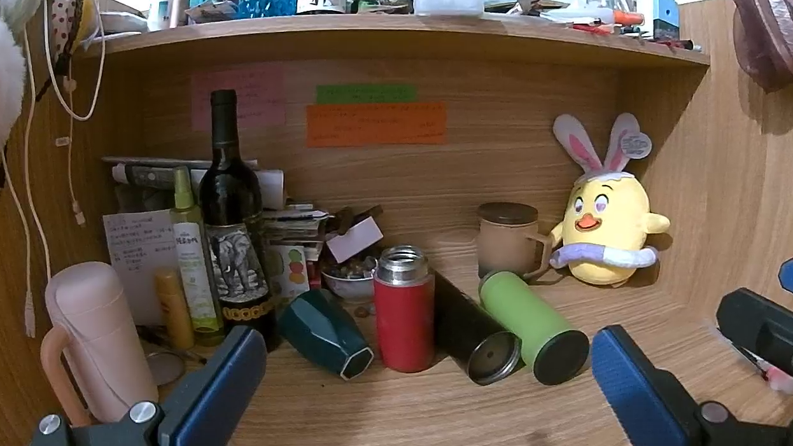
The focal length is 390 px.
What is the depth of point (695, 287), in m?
0.477
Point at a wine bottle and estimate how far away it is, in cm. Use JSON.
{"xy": [233, 227], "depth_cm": 36.0}
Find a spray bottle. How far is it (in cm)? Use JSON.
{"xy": [191, 252], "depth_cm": 38.3}
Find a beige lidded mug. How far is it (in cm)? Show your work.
Pixel: (507, 240)
Edges: (476, 240), (543, 238)
Span in the image = √((543 - 476)² + (240 - 238)²) = 67 px
Physical span ≈ 10.1 cm
Distance from the camera = focal length × physical span / span in the image = 390 × 10.1 / 67 = 58.8 cm
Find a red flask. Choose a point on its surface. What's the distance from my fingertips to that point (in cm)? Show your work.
Where the fingertips would meet: at (428, 320), depth ≈ 13.1 cm
Red flask: at (404, 310), depth ≈ 36.9 cm
Forward = object depth - fingertip depth = 36.9 - 13.1 = 23.8 cm
Right of the fingertips ≈ -2.4 cm
Down from the fingertips ≈ 5.3 cm
Distance = √(forward² + right² + down²) = √(23.8² + (-2.4)² + 5.3²) = 24.5 cm
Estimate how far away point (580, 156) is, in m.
0.612
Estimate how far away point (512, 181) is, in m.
0.634
